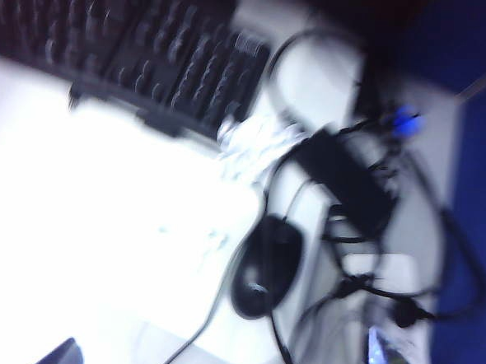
right shift needed to reach the power adapter at (346, 176)?
Answer:
Yes
With 20 cm more along my pointing direction, would I still be short of the power adapter at (346, 176)?
Answer:
Yes
